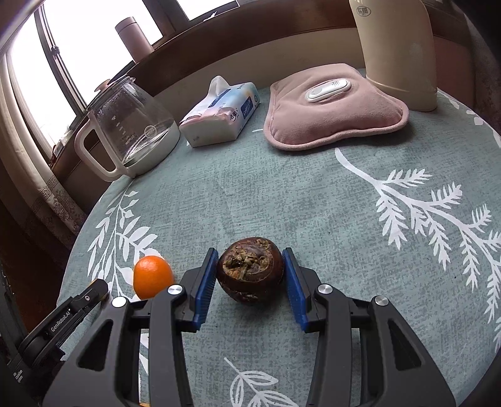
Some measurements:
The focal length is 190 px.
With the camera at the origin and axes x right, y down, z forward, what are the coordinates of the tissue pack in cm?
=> [-4.0, -11.6, 23.9]
